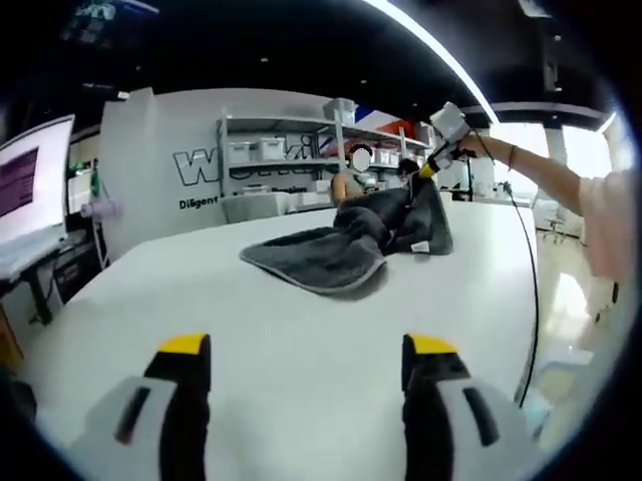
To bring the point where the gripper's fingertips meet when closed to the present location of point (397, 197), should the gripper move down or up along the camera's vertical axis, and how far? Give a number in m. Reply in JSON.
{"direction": "up", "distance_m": 0.147}

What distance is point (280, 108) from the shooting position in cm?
275.0

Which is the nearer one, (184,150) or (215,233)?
(215,233)

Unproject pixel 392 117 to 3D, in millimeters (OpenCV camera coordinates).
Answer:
(1925, -2985, 4255)

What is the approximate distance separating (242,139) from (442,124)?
270.9 centimetres

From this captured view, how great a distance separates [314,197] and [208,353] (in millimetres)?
2587

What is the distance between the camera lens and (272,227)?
0.783 meters

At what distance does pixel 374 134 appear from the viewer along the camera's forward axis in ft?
10.419

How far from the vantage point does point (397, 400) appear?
0.321 ft

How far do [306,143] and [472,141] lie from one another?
3098 mm

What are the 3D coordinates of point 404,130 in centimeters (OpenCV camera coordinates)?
(231.3, -278.0, 448.1)

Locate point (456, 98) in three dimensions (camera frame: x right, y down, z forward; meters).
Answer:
(3.142, -3.104, 3.017)

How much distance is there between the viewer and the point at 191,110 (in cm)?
205.6

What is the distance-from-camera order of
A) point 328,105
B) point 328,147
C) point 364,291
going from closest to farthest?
1. point 364,291
2. point 328,105
3. point 328,147

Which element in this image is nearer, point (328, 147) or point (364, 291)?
point (364, 291)

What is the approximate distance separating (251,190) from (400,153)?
3.030 metres

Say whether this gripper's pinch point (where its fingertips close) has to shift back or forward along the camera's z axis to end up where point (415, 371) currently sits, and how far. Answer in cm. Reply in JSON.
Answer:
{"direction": "back", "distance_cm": 5.9}

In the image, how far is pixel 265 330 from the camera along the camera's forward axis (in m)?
0.191

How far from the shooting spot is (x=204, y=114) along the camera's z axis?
2174mm

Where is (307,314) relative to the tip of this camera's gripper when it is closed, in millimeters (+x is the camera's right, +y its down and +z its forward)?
(-4, 29, 91)

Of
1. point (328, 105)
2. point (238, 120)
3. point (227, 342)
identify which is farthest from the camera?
point (328, 105)

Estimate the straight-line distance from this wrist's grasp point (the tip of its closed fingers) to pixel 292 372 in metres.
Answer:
0.052

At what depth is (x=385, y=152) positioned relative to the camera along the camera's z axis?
3277 mm

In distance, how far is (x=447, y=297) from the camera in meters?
0.206

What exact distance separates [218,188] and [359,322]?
8.963 ft

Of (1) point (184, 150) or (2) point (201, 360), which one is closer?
(2) point (201, 360)

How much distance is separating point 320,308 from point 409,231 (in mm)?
268
